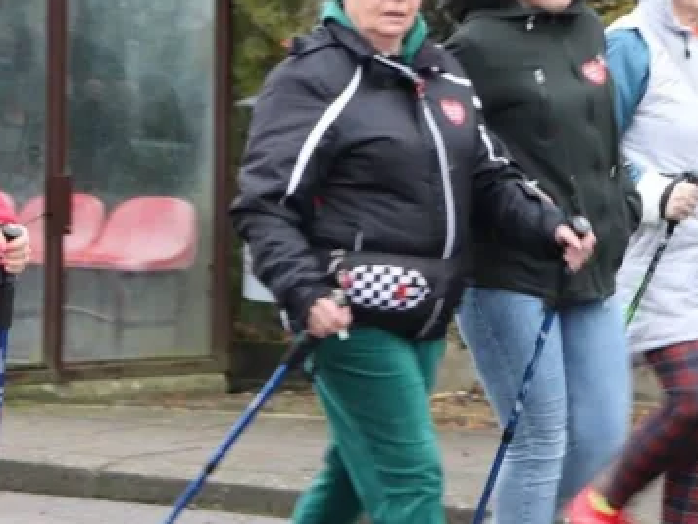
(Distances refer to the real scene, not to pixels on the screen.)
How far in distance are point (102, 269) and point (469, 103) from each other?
43.1 feet

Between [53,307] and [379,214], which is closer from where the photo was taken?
[379,214]

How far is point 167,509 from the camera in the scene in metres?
19.8

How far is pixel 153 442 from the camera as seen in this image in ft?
72.3

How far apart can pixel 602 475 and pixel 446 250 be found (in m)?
3.98

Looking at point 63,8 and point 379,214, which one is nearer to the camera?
point 379,214

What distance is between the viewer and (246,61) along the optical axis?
85.4 ft

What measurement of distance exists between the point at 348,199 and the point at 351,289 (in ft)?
0.85

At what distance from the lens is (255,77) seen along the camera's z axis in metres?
26.1

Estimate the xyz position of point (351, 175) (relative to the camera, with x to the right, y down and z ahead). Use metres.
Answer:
(0.01, -0.19, 12.22)

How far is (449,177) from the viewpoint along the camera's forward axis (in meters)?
12.4

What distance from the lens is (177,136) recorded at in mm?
26104

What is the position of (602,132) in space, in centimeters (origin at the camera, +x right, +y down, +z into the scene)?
(63, -32, 1395)

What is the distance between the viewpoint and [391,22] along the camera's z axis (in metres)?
12.3

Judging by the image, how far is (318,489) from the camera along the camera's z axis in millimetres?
13175

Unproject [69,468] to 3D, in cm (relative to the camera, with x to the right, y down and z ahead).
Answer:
(-103, 76, 2061)

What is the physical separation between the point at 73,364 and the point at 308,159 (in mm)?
13344

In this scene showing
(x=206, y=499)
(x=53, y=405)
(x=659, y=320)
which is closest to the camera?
(x=659, y=320)

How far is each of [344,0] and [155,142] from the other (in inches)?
532

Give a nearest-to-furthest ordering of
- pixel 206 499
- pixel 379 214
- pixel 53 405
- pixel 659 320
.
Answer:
pixel 379 214
pixel 659 320
pixel 206 499
pixel 53 405

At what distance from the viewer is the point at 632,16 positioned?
50.4 ft

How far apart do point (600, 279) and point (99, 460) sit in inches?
286

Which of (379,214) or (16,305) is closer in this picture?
(379,214)
